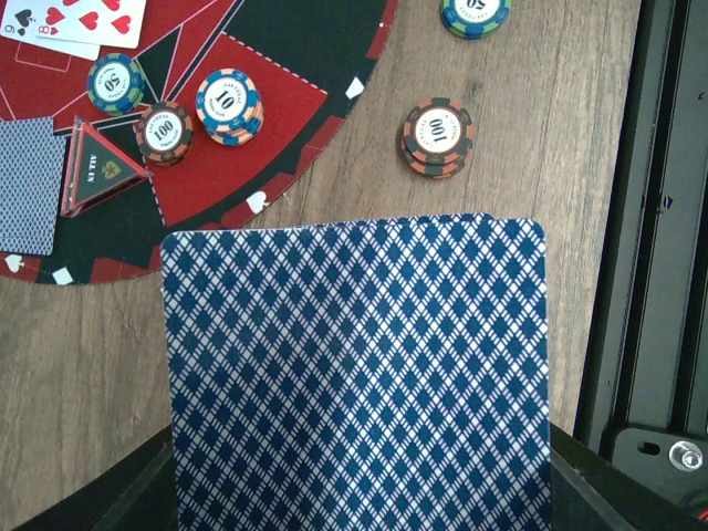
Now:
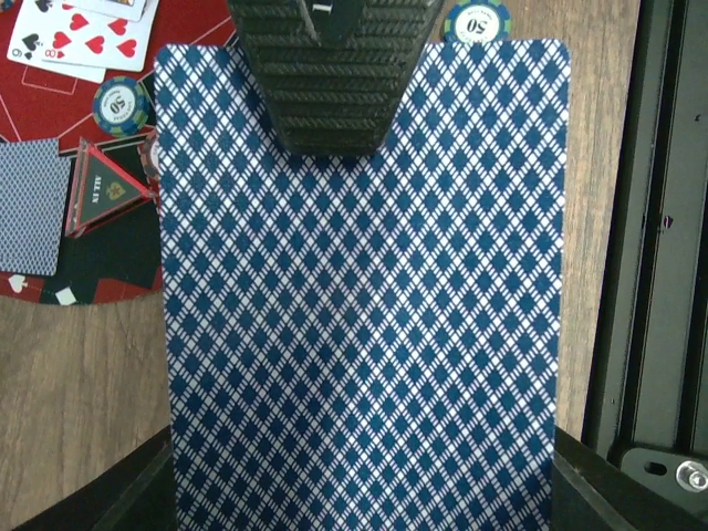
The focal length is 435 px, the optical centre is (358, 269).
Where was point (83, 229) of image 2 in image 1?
[79, 208]
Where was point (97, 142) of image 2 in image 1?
[92, 120]
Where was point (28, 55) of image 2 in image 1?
[21, 32]
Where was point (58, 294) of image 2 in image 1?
[54, 274]
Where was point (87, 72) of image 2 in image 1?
[82, 49]
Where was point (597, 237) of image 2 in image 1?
[596, 217]
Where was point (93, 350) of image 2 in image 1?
[90, 329]
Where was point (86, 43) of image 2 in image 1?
[80, 19]
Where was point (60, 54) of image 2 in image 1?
[53, 31]
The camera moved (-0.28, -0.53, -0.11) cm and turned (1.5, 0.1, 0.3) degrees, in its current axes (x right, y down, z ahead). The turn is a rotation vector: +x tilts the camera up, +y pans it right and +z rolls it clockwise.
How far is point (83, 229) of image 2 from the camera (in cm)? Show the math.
Match in image 1: (79, 208)
Lens distortion: small
With the camera's turn undone = (79, 208) rotated by (-1.5, -0.1, -0.3) degrees = (79, 221)
Shift in y = 221 - 229 = -8 px, too small to triangulate
Depth by eye ~ 29.9 cm
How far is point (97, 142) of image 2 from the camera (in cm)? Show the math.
Match in image 1: (92, 120)
Lens distortion: small
With the camera's turn undone = (92, 120) rotated by (-1.5, -0.1, -0.3) degrees = (92, 134)
Shift in y = 134 - 142 = -8 px, too small to triangulate
Depth by eye ~ 30.5 cm
